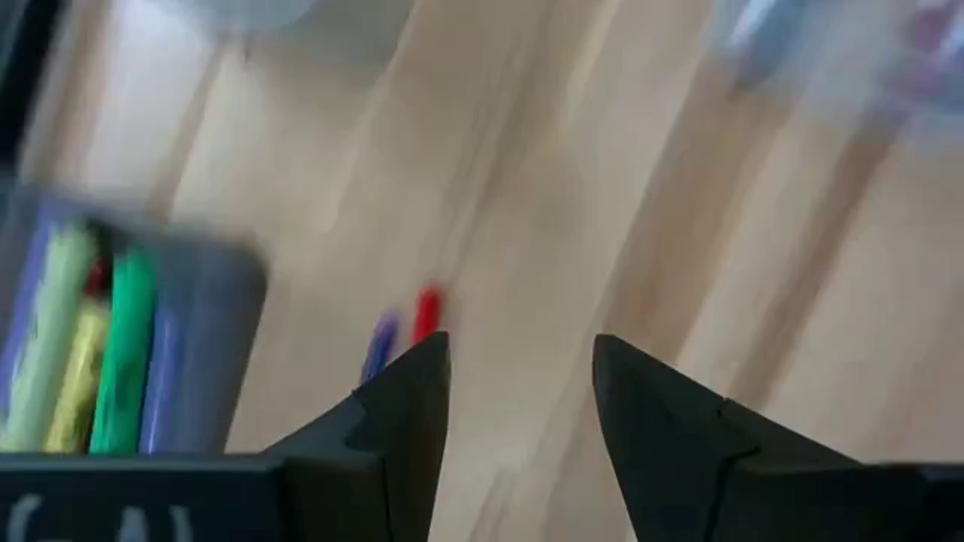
1. how far left or right do the fingers have to go to be in line with the purple marker at pixel [378, 345]
(Unit: centimetres)
Left by 6.3 cm
2. Is the target, the red marker at pixel [425, 310], left or right of where the fingers are?
Left
3. How much does the wrist need to advance for the fingertips to be even with the red marker at pixel [425, 310]? (Unit: centimetres)
11.6 cm
